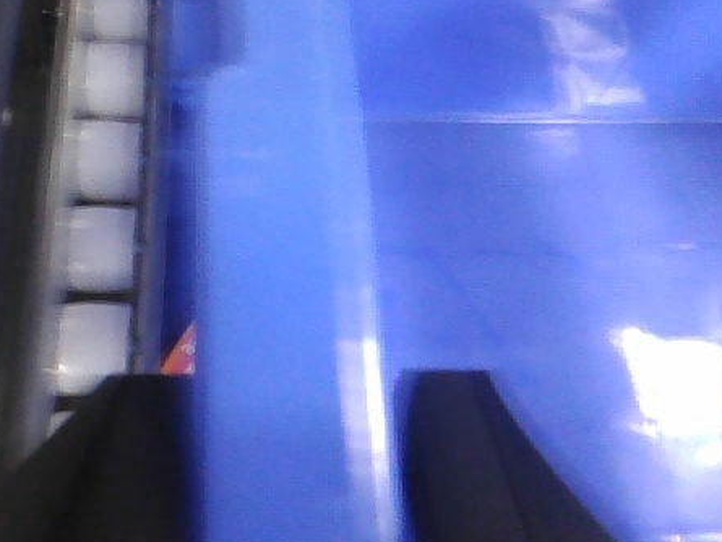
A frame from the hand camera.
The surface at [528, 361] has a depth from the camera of 12 in.
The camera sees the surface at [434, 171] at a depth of 12 in.
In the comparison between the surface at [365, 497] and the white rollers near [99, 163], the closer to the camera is the surface at [365, 497].
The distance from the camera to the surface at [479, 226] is 12 in.
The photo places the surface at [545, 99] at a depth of 12 in.
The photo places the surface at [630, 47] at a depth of 12 in.
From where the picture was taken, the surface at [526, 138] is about 13 in away.
